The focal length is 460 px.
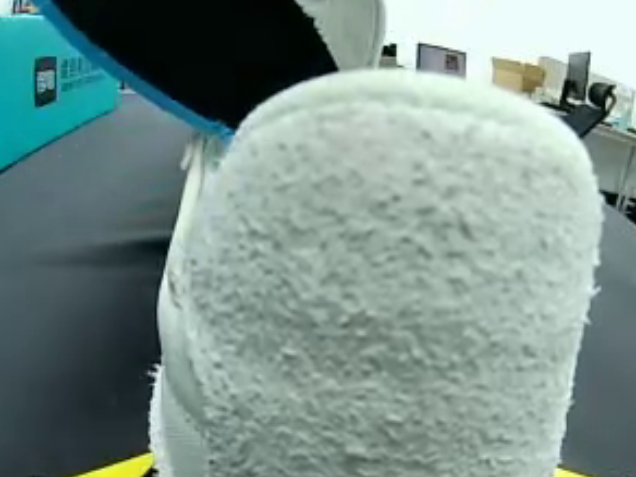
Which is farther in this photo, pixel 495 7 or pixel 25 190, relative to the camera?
pixel 495 7

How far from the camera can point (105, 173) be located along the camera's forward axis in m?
0.384

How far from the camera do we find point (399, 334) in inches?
2.00

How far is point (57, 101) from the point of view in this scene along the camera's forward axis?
0.486 m

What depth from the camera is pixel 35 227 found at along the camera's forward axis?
0.272 m

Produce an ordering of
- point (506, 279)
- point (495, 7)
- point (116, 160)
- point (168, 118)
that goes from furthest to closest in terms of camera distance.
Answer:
1. point (495, 7)
2. point (168, 118)
3. point (116, 160)
4. point (506, 279)

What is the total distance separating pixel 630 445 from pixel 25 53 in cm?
57.5

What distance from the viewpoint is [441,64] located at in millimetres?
2884

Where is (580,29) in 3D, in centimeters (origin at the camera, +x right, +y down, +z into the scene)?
(205.4, -173.5, 297.7)

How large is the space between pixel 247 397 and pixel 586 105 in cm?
278.3

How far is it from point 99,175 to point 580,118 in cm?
252.9

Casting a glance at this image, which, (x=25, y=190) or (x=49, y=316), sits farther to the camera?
(x=25, y=190)

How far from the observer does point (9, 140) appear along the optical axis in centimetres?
38.6

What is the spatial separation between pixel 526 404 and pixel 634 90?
4368 mm

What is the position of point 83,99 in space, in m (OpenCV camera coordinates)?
(-0.327, -0.202, 0.568)

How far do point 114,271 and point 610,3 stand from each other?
13.708 ft

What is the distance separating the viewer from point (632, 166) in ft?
11.288

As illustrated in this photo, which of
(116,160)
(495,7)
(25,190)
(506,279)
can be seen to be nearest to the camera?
(506,279)

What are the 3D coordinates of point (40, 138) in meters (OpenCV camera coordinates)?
(-0.319, -0.123, 0.454)

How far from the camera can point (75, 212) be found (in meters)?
0.298

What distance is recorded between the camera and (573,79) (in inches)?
110.59
